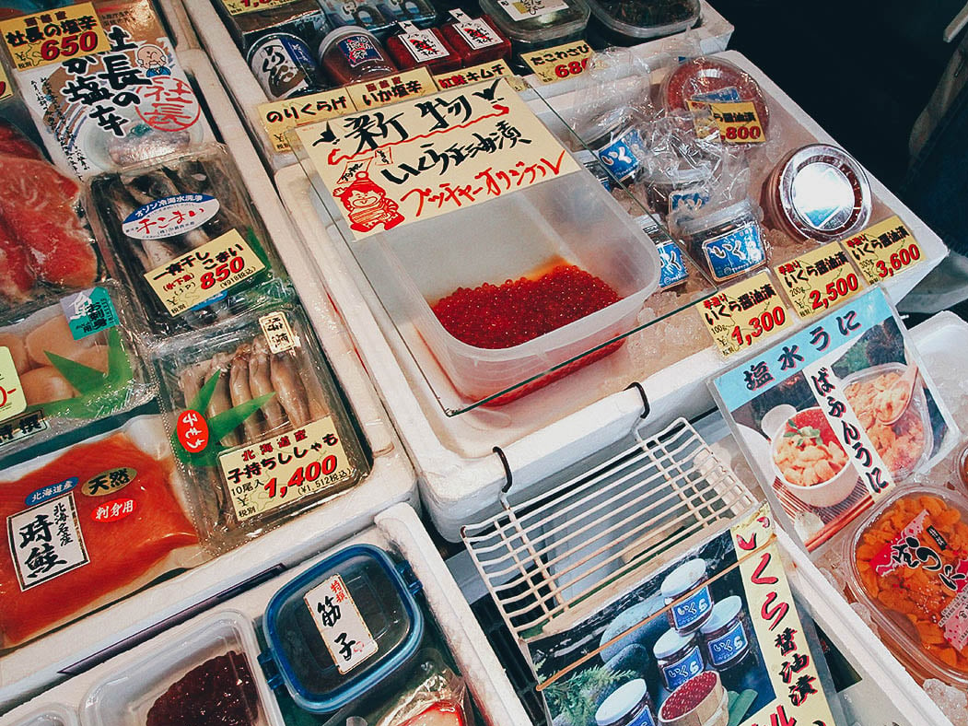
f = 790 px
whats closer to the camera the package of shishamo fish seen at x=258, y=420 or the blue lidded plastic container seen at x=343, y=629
The blue lidded plastic container.

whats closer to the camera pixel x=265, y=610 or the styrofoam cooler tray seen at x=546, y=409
Pixel x=265, y=610.

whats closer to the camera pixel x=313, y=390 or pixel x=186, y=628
Pixel x=186, y=628.

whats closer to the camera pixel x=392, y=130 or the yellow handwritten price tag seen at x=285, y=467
The yellow handwritten price tag seen at x=285, y=467.

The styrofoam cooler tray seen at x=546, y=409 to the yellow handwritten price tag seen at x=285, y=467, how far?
Around 22.3 cm.

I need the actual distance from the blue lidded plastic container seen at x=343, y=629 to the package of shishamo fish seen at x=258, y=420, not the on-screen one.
Around 19.6 cm.

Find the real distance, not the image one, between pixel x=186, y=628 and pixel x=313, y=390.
Around 21.6 cm.

